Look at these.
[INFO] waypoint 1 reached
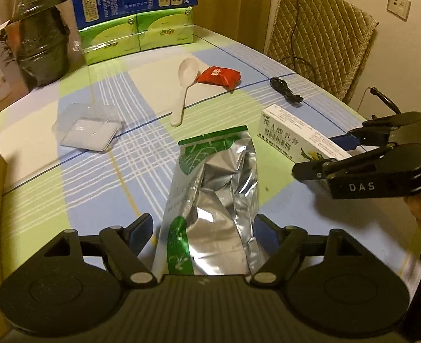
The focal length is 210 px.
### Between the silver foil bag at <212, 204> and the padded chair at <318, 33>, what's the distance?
about 81 cm

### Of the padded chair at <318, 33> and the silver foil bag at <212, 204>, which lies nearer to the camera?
the silver foil bag

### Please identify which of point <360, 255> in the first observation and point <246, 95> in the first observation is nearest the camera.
point <360, 255> in the first observation

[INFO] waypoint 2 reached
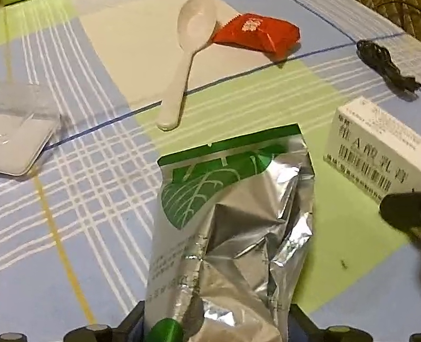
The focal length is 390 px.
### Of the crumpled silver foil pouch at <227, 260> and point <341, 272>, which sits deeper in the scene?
point <341, 272>

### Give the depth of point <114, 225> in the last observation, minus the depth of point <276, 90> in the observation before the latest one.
-13 cm

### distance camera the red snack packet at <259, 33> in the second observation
about 30 cm

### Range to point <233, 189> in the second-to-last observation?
about 14 cm

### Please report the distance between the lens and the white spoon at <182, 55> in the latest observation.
about 31 cm

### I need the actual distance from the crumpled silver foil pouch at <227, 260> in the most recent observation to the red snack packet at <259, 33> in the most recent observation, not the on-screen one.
about 22 cm

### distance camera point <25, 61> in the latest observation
about 31 cm

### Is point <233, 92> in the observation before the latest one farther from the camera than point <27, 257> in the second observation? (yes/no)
yes

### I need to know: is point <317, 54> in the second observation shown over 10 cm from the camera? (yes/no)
yes

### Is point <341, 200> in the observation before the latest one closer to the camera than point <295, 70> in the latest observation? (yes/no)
yes

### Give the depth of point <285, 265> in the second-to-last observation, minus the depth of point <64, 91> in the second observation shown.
-21 cm

